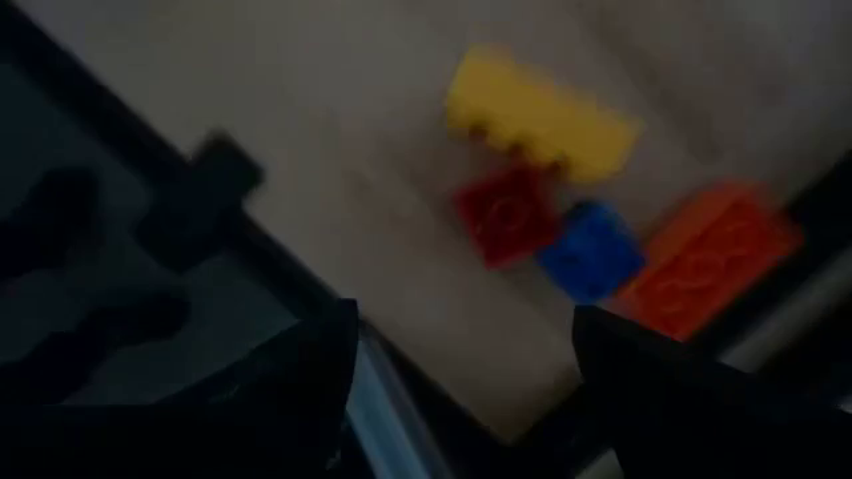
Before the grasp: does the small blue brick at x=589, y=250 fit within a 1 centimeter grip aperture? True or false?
false
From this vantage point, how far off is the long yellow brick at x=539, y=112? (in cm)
14.9
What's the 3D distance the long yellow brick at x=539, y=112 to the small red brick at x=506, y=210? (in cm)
3.9
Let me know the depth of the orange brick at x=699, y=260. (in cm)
16.7
